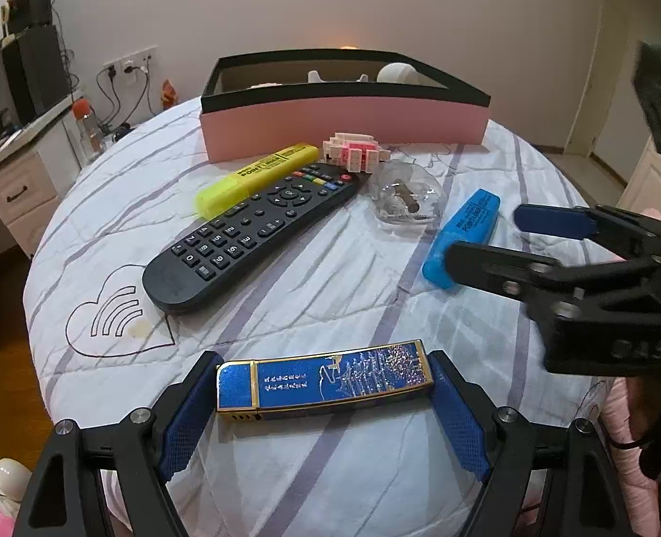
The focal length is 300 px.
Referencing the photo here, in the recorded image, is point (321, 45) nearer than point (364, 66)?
No

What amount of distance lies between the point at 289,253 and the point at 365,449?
0.102 m

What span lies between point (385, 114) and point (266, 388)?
0.236 metres

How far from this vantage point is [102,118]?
0.899m

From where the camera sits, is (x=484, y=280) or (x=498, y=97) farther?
(x=498, y=97)

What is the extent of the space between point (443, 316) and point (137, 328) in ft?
0.482

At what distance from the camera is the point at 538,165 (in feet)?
0.853

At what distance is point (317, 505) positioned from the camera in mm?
77

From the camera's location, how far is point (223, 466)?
0.084 meters

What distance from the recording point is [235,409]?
0.293 ft

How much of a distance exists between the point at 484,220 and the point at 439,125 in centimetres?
14.0

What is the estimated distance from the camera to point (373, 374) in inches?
3.92

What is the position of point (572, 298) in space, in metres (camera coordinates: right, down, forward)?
(0.074, 0.009, 0.068)

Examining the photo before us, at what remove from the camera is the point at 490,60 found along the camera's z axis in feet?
4.390

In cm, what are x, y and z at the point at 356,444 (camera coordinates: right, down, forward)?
(1.0, 6.3, 9.3)

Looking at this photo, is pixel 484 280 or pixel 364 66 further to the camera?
pixel 364 66

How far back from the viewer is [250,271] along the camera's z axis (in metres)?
0.145
